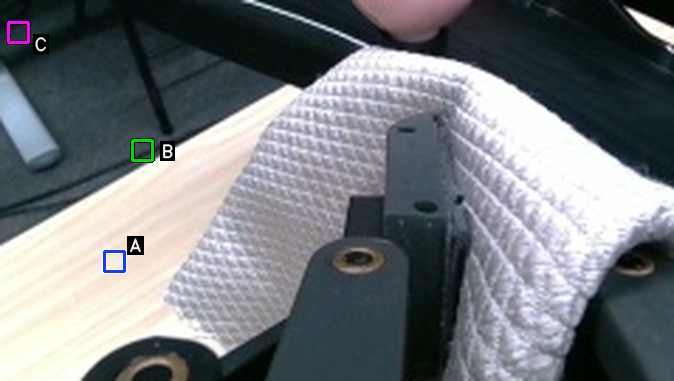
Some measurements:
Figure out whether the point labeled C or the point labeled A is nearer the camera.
the point labeled A
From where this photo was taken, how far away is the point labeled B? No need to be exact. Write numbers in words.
one hundred thirty-eight centimetres
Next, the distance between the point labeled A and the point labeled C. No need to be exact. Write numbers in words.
one hundred fifty-eight centimetres
